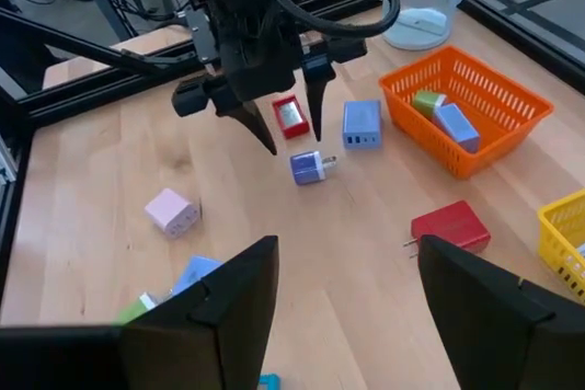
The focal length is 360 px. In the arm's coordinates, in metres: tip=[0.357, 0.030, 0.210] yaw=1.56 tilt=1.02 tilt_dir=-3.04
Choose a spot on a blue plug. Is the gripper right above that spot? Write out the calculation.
Blue plug: pixel (311, 167)
Where the gripper would land: (381, 381)
Offset right in the image ≈ -0.054 m
Offset up in the image ≈ 0.210 m
Image right, in the arm's axes = (cos(yaw), sin(yaw)) = (cos(1.56), sin(1.56)) = (0.011, 1.000)
Image up, in the arm's axes = (-sin(yaw), cos(yaw)) = (-1.000, 0.011)
Move = offset right × image right + offset up × image up = -0.054 × (0.011, 1.000) + 0.210 × (-1.000, 0.011) = (-0.211, -0.052) m
New position = tip + move = (0.357, 0.030) + (-0.211, -0.052) = (0.146, -0.022) m
Length of the move = √((-0.211)² + (-0.052)²) = 0.217 m
Lined up (within 0.02 m)? 0.217 ≥ 0.02, so no
